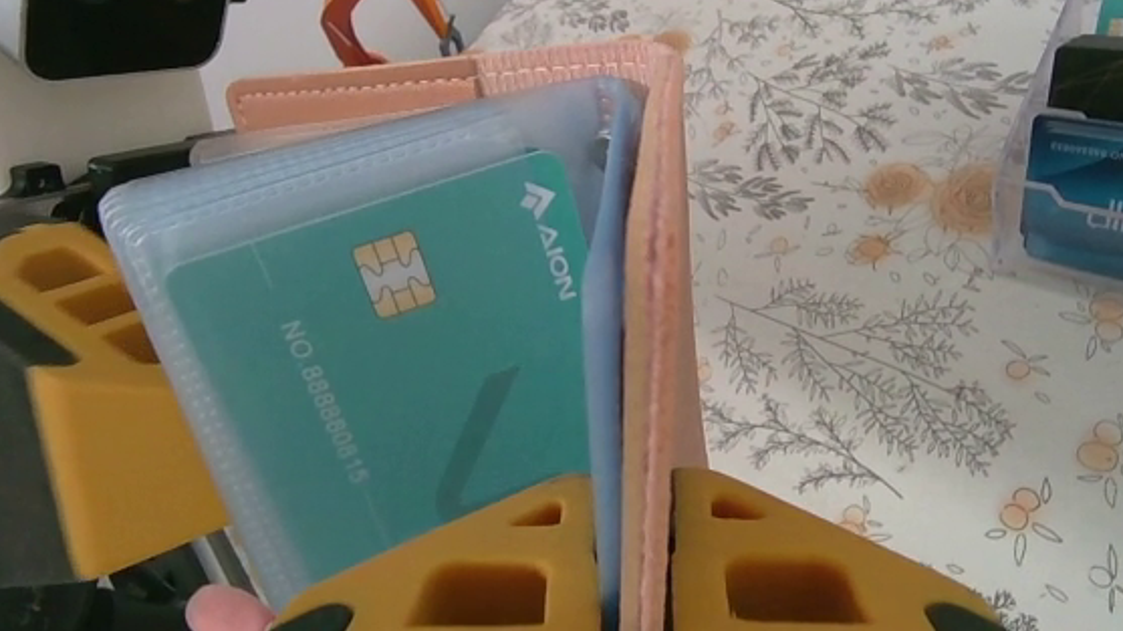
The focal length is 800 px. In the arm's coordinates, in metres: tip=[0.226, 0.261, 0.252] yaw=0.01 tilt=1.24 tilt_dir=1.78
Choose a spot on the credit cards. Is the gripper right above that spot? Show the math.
Credit cards: at (390, 351)
Where the gripper would land: below the image
Error right in the image ≈ -0.032 m
Error up in the image ≈ 0.024 m
Image right, in the arm's axes = (cos(yaw), sin(yaw)) = (cos(0.01), sin(0.01)) = (1.000, 0.010)
Image up, in the arm's axes = (-sin(yaw), cos(yaw)) = (-0.010, 1.000)
Move = error right * image right + error up * image up = -0.032 * (1.000, 0.010) + 0.024 * (-0.010, 1.000) = (-0.032, 0.024) m
Target = tip + move = (0.226, 0.261) + (-0.032, 0.024) = (0.194, 0.285) m
Length of the move = sqrt((-0.032)^2 + 0.024^2) = 0.040 m
Lined up (within 0.02 m)? 0.040 >= 0.02, so no
